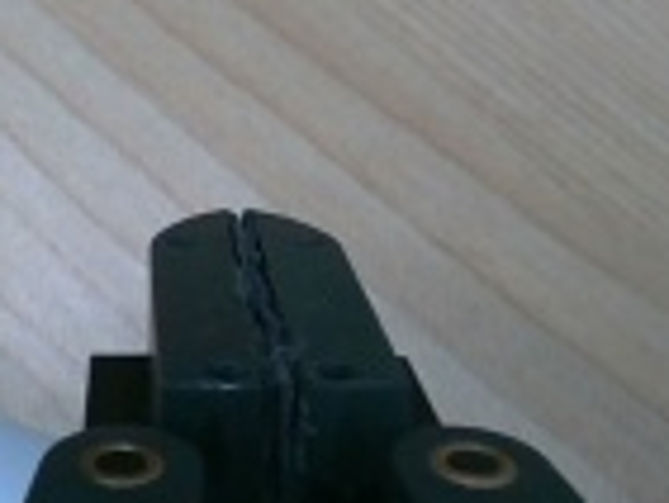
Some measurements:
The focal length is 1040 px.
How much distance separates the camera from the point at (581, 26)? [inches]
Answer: 6.1 inches.
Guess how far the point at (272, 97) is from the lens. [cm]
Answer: 14.6 centimeters.
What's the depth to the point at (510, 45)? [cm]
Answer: 15.3 centimeters.
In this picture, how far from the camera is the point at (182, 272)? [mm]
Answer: 91 millimeters.
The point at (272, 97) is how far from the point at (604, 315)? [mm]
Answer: 52 millimeters.
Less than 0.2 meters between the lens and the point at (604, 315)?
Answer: Yes.
